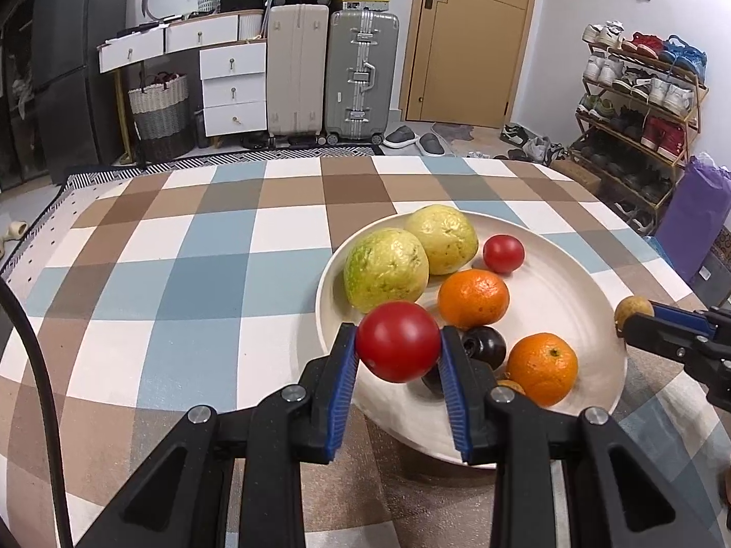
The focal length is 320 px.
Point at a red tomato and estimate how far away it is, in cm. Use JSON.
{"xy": [396, 338], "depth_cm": 10.5}
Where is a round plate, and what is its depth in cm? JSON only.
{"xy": [554, 296], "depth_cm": 22.1}
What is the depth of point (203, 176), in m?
0.31
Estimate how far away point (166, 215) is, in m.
0.25
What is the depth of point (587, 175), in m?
1.35
